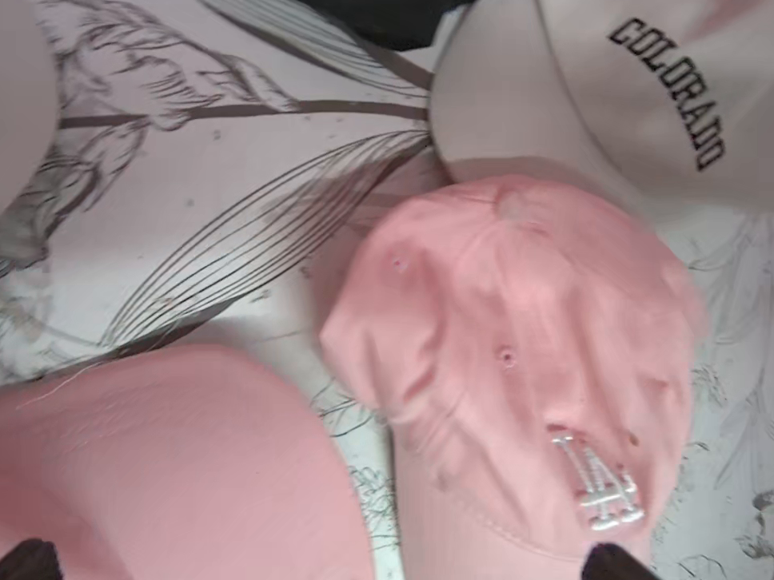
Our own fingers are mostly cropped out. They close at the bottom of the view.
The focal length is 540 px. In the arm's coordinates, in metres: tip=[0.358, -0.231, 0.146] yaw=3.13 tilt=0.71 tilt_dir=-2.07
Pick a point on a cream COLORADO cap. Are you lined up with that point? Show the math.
Cream COLORADO cap: pixel (643, 73)
Spot straight below the gripper: (217, 465)
Gap right in the image ≈ 0.200 m
Gap up in the image ≈ 0.162 m
Image right, in the arm's axes = (cos(yaw), sin(yaw)) = (cos(3.13), sin(3.13)) = (-1.000, 0.012)
Image up, in the arm's axes = (-sin(yaw), cos(yaw)) = (-0.012, -1.000)
Move = gap right × image right + gap up × image up = 0.200 × (-1.000, 0.012) + 0.162 × (-0.012, -1.000) = (-0.202, -0.160) m
New position = tip + move = (0.358, -0.231) + (-0.202, -0.160) = (0.156, -0.391) m
Distance to move = √((-0.202)² + (-0.160)²) = 0.258 m
Lined up (within 0.02 m)? 0.258 ≥ 0.02, so no
